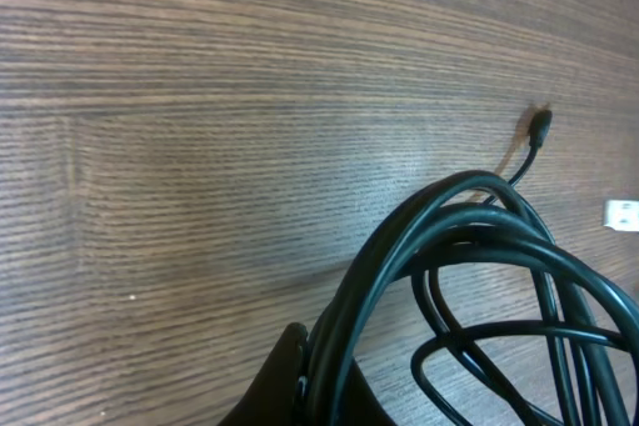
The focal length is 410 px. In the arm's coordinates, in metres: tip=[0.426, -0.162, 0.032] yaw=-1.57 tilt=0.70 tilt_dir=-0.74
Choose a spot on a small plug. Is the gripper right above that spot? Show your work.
Small plug: at (540, 124)
Where the gripper would land: (245, 307)
Gap right in the image ≈ 0.164 m
Gap up in the image ≈ 0.083 m
Image right, in the arm's axes = (cos(yaw), sin(yaw)) = (cos(-1.57), sin(-1.57)) = (0.001, -1.000)
Image up, in the arm's axes = (-sin(yaw), cos(yaw)) = (1.000, 0.001)
Move = gap right × image right + gap up × image up = 0.164 × (0.001, -1.000) + 0.083 × (1.000, 0.001) = (0.083, -0.164) m
Goal = tip + move = (0.426, -0.162) + (0.083, -0.164) = (0.509, -0.326) m
Distance to move = √(0.083² + (-0.164)²) = 0.184 m
Lined up (within 0.02 m)? 0.184 ≥ 0.02, so no
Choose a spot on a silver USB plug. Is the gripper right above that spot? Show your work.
Silver USB plug: at (633, 216)
Where the gripper would land: (245, 307)
Gap right in the image ≈ 0.280 m
Gap up in the image ≈ 0.034 m
Image right, in the arm's axes = (cos(yaw), sin(yaw)) = (cos(-1.57), sin(-1.57)) = (0.001, -1.000)
Image up, in the arm's axes = (-sin(yaw), cos(yaw)) = (1.000, 0.001)
Move = gap right × image right + gap up × image up = 0.280 × (0.001, -1.000) + 0.034 × (1.000, 0.001) = (0.034, -0.280) m
Goal = tip + move = (0.426, -0.162) + (0.034, -0.280) = (0.460, -0.442) m
Distance to move = √(0.034² + (-0.280)²) = 0.282 m
Lined up (within 0.02 m)? 0.282 ≥ 0.02, so no
